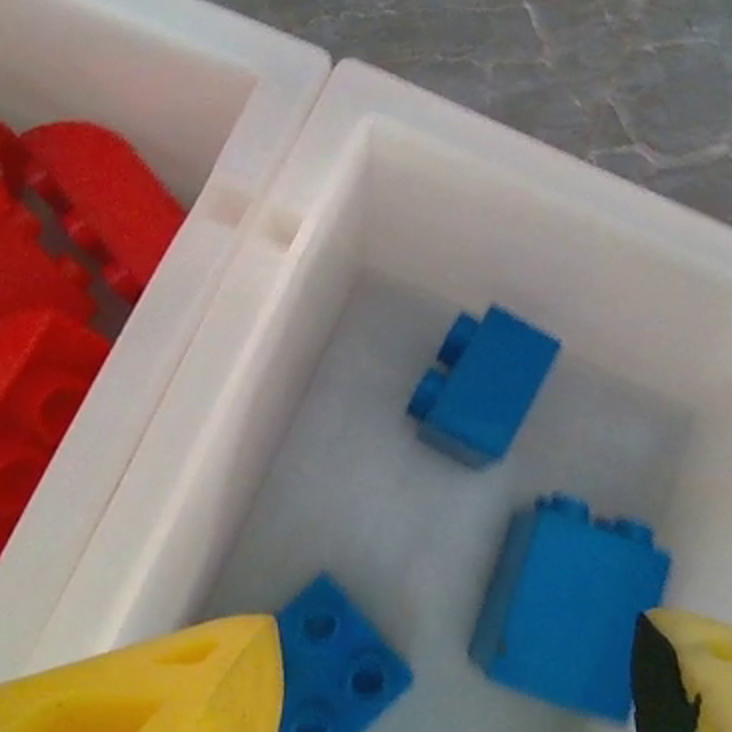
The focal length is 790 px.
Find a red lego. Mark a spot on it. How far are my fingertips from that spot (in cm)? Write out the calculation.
Where the fingertips would meet: at (444, 655), depth ≈ 9.4 cm
Red lego: at (117, 211), depth ≈ 17.6 cm
Forward = object depth - fingertip depth = 17.6 - 9.4 = 8.2 cm
Right of the fingertips ≈ -7.2 cm
Down from the fingertips ≈ -6.9 cm
Distance = √(forward² + right² + down²) = √(8.2² + (-7.2)² + (-6.9)²) = 12.9 cm
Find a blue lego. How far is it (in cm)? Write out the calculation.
Location: (571, 587)
Edge pixels: (543, 698), (600, 521)
Size in pixels = √((600 - 543)² + (698 - 521)²) = 186 px
Real size ≈ 3.9 cm
Distance from the camera = focal length · real size / size in pixels = 790 · 3.9 / 186 = 16.6 cm
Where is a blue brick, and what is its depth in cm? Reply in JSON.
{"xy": [469, 403], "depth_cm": 17.6}
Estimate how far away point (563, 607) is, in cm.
16.8
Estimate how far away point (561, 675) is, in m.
0.165
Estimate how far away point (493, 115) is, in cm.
23.2
